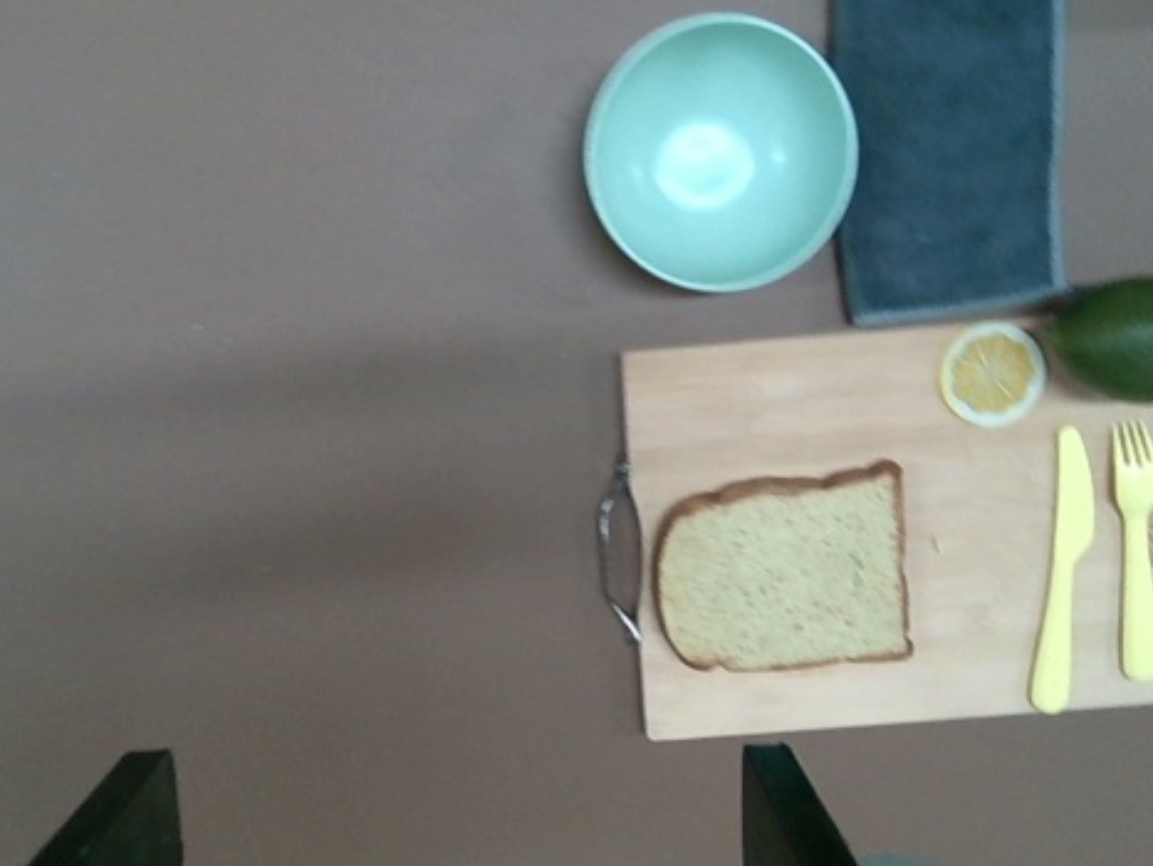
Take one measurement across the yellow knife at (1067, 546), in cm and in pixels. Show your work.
Physical size: about 17.0 cm
Endpoints: (1050, 713), (1080, 433)
Size in pixels = sqrt((1080 - 1050)^2 + (713 - 433)^2) = 282 px
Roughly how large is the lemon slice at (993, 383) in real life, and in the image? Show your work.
Physical size: about 5.9 cm
Endpoints: (993, 322), (993, 426)
Size in pixels = 426 - 322 = 104 px
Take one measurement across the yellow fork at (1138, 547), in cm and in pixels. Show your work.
Physical size: about 15.6 cm
Endpoints: (1138, 421), (1138, 679)
Size in pixels = 679 - 421 = 258 px
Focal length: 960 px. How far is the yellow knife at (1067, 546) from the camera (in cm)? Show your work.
Distance from the camera = focal length * physical size / size in pixels = 960 * 17.0 / 282 = 57.9 cm
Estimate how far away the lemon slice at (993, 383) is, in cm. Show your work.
Distance from the camera = focal length * physical size / size in pixels = 960 * 5.9 / 104 = 54.5 cm
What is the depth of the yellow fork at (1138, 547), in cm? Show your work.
Distance from the camera = focal length * physical size / size in pixels = 960 * 15.6 / 258 = 58.0 cm
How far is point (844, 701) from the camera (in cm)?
56.9
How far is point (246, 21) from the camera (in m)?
0.51
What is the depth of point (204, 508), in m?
0.56
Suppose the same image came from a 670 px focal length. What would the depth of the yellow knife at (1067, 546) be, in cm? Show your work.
Distance from the camera = focal length * physical size / size in pixels = 670 * 17.0 / 282 = 40.4 cm
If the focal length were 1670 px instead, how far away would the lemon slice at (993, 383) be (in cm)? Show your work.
Distance from the camera = focal length * physical size / size in pixels = 1670 * 5.9 / 104 = 94.7 cm
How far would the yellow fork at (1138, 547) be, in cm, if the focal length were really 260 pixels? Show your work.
Distance from the camera = focal length * physical size / size in pixels = 260 * 15.6 / 258 = 15.7 cm
